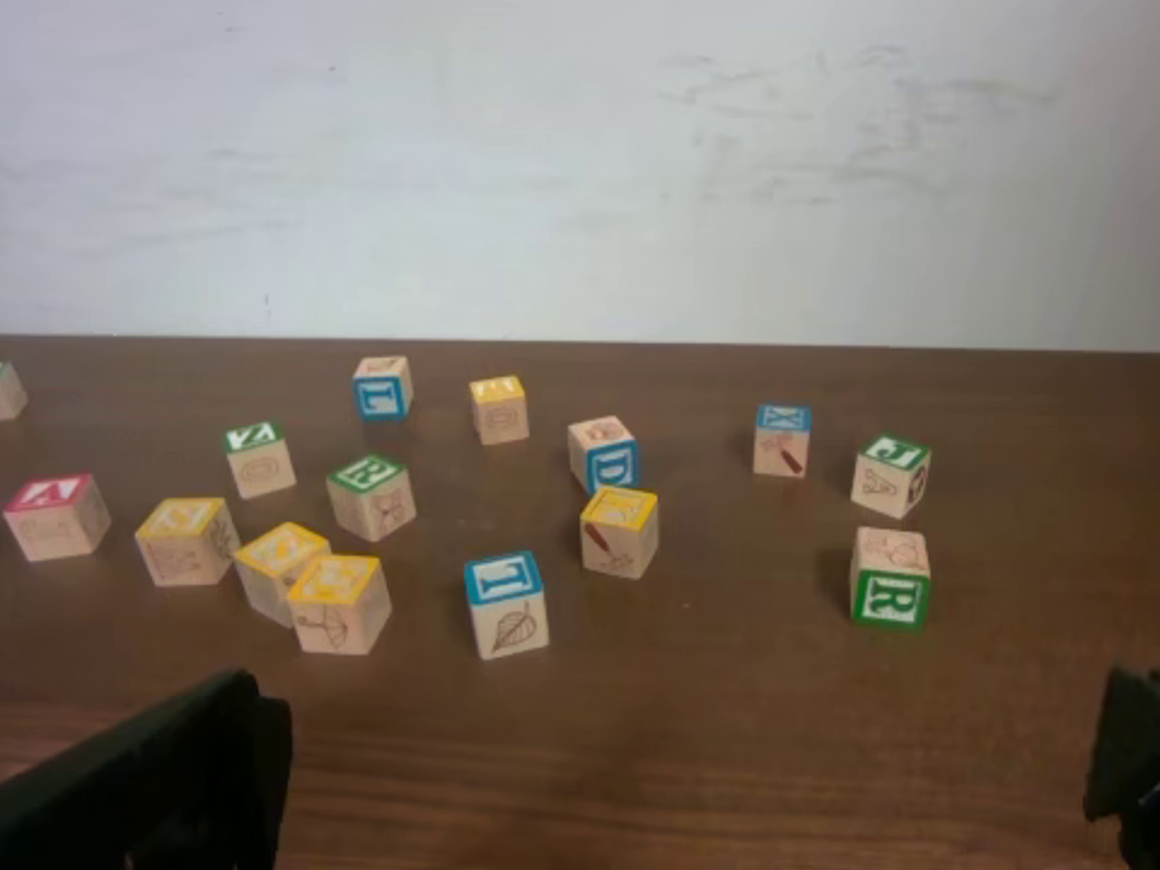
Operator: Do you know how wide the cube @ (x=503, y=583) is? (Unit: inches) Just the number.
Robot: 1.1
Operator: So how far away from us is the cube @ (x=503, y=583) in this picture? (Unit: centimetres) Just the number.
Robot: 33.0
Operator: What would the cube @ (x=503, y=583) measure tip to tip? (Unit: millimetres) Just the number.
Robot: 41
